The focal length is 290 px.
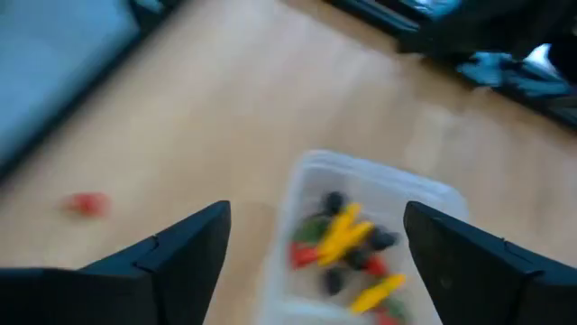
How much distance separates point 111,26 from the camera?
319 millimetres

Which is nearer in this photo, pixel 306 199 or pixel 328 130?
pixel 306 199

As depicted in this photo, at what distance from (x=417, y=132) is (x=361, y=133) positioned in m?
0.075

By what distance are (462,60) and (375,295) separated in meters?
0.332

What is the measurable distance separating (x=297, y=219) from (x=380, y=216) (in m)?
0.092

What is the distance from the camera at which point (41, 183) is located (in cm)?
25.6

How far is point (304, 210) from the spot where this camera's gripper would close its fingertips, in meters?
0.184

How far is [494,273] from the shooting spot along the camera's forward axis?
64 mm

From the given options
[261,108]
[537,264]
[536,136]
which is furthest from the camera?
[536,136]

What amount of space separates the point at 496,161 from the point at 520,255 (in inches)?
14.61

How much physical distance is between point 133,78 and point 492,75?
0.451 meters

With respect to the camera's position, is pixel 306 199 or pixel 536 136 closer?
pixel 306 199

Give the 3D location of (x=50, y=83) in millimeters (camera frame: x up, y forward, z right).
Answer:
(81, 284, -237)

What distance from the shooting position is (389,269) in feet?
0.954

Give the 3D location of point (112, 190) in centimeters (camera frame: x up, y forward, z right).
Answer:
(-2.2, 26.7, -16.5)

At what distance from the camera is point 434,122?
370 millimetres

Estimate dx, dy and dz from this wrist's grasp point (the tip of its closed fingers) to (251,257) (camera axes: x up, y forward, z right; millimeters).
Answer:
(-66, 161, -47)

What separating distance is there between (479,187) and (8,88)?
50.8 centimetres

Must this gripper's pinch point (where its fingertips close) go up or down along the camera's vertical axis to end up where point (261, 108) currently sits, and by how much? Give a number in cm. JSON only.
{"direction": "up", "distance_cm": 8.3}

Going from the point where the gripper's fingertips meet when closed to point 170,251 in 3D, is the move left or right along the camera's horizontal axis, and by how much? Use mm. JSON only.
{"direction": "left", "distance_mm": 38}

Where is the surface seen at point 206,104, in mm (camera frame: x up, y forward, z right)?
(67, 317, -93)

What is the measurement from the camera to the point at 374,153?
33.6 cm

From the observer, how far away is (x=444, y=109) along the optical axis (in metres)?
0.380

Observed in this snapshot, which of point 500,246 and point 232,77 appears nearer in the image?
point 500,246

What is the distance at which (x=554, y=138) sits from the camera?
1.315 ft

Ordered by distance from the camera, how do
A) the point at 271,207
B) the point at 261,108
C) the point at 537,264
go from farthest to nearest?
the point at 261,108 → the point at 271,207 → the point at 537,264

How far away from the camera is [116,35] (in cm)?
31.8
